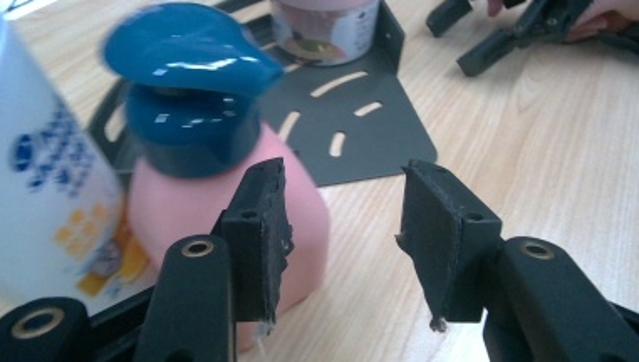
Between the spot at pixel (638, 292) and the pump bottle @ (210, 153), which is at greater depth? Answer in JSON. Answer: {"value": "spot at pixel (638, 292)"}
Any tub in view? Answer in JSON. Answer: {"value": true}
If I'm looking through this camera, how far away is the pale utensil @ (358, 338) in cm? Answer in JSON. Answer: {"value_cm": null}
